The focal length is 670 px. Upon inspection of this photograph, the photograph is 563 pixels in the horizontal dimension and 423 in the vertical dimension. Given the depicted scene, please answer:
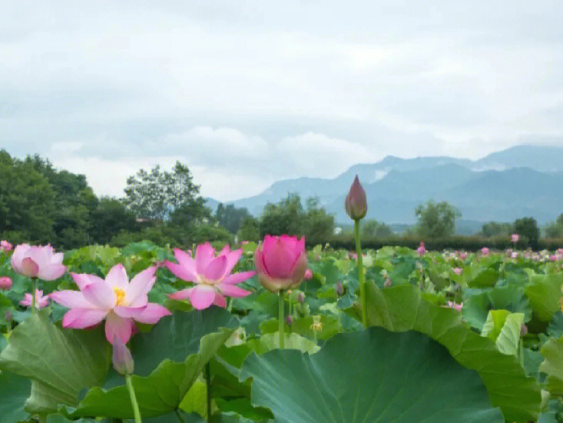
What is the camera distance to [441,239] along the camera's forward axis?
1760 inches

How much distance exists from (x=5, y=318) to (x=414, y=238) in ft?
149

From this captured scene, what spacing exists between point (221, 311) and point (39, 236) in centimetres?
4406

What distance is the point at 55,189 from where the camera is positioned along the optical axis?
57.1m

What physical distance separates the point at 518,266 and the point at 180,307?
461cm

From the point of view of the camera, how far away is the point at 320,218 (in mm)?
55770

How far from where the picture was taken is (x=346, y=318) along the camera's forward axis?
6.71 ft

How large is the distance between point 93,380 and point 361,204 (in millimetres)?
441

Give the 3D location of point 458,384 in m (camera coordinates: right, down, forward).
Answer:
(0.19, 0.19, 0.72)

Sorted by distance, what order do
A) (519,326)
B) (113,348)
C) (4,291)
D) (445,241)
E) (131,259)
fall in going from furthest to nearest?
(445,241), (131,259), (4,291), (519,326), (113,348)

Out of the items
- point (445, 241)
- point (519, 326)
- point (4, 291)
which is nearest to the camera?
point (519, 326)

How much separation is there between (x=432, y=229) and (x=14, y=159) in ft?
129

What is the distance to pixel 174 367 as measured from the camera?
2.17 ft

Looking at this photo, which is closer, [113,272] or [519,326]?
[113,272]

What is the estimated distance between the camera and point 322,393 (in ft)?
2.39

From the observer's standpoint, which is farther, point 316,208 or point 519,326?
point 316,208

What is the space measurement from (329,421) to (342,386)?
4 centimetres

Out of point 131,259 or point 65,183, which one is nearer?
point 131,259

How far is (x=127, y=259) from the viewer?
3958mm

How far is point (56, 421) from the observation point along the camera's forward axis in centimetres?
72

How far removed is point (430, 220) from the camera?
6777 cm

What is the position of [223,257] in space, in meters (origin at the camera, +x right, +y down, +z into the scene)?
(-0.08, 0.06, 0.88)

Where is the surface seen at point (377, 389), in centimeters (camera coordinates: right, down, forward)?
(10, 19, 72)
